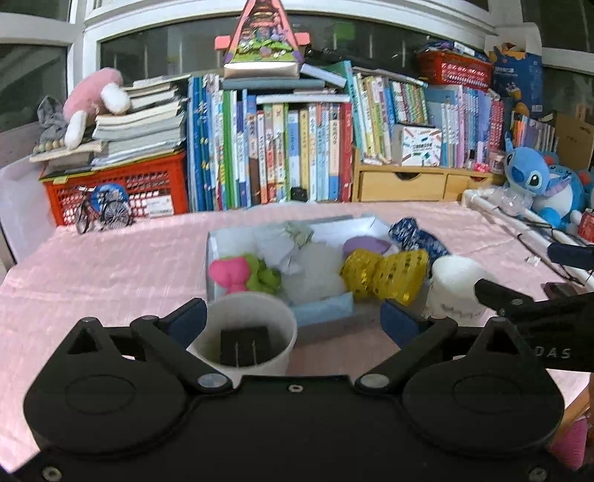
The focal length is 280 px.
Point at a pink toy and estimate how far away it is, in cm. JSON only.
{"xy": [230, 274], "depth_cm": 27.7}
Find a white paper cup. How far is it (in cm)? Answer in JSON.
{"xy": [245, 333], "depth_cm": 19.8}
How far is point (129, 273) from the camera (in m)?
0.370
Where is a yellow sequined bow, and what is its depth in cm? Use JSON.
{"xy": [386, 274], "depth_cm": 27.7}
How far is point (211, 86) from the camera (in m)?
0.468
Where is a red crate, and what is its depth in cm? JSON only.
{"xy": [179, 185], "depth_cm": 51.8}
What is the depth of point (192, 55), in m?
0.662
